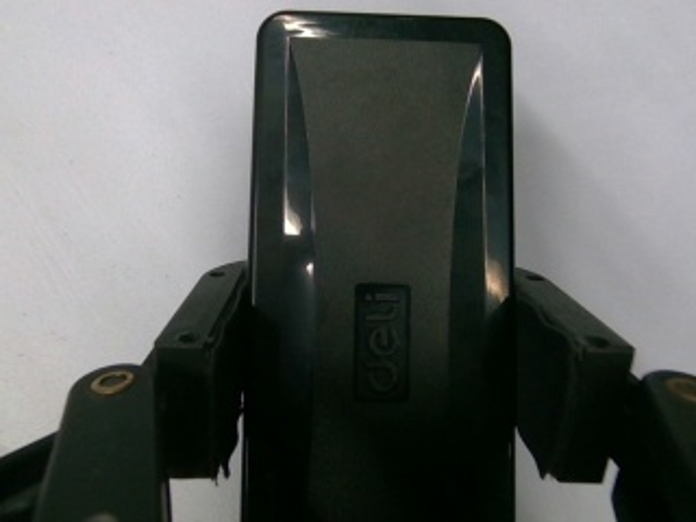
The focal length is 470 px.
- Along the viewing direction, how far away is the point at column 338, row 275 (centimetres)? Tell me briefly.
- Its depth is about 7.8 cm.
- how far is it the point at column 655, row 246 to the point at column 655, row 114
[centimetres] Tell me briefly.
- My estimate is 3.9 cm.
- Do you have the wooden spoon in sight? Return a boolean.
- False
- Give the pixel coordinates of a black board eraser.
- column 381, row 251
